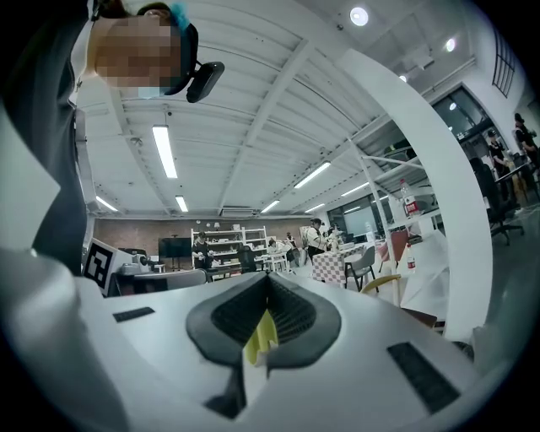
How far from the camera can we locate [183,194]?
345.0 centimetres

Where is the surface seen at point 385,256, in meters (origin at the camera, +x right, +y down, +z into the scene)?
(2.358, 0.879, 1.993)

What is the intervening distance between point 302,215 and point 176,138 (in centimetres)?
540.8

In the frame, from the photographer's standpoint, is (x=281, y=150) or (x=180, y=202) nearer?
(x=281, y=150)

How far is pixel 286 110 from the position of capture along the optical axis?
160.5 cm

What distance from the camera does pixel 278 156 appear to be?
8.634 ft

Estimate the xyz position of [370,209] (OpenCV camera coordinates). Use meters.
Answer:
(4.200, -0.137, 4.465)

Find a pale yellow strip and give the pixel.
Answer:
(261,333)

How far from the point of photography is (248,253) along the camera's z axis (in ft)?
11.081

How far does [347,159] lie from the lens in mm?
2930

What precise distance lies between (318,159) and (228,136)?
2096 mm

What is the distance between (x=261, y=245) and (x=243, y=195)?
230.4 centimetres

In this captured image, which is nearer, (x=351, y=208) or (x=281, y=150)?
(x=281, y=150)

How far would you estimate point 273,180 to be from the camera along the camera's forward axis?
3.599 m

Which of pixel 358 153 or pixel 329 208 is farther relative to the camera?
pixel 329 208

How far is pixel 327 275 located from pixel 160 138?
311.2 centimetres

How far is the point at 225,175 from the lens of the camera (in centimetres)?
299.4

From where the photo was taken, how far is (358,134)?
967 mm
